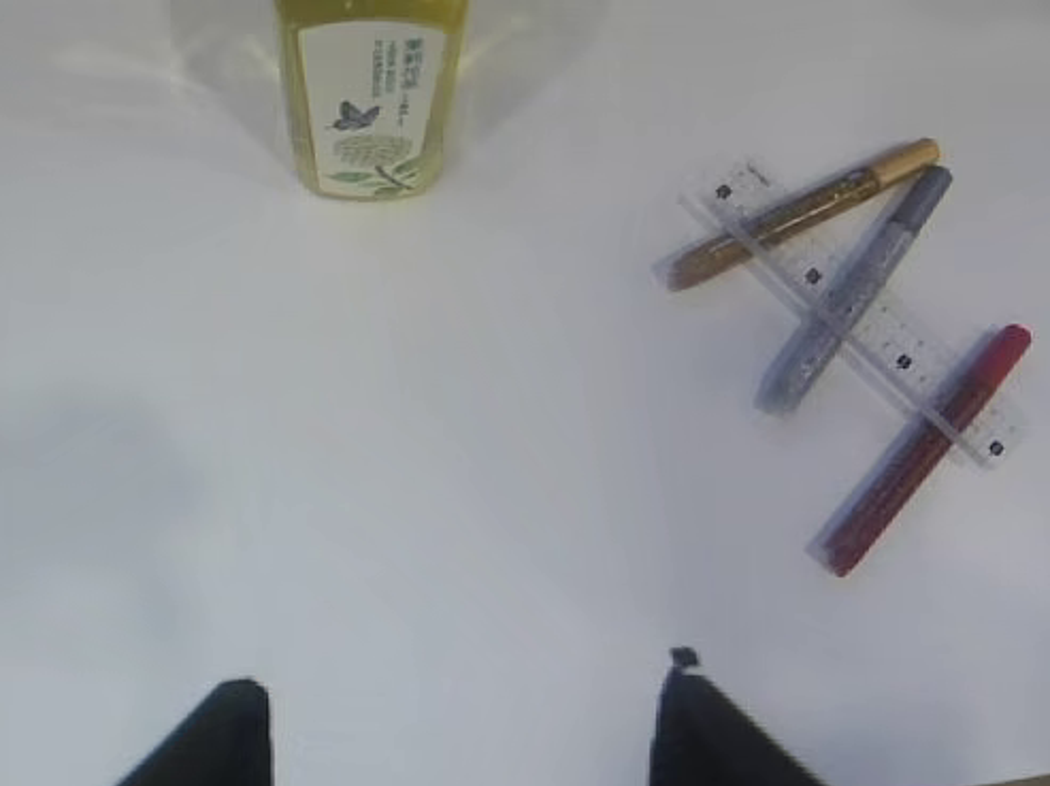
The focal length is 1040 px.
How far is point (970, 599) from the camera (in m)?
0.429
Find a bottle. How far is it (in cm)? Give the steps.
Location: (369, 64)
Opposite edges: (288, 100), (450, 100)
Apparent span = 450 - 288 = 162 px
Physical span ≈ 5.5 cm
Distance from the camera = focal length × physical span / apparent span = 1040 × 5.5 / 162 = 35.3 cm
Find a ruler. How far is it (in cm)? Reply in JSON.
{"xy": [891, 350], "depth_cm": 44.1}
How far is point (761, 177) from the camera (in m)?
0.447
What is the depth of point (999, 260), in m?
0.453
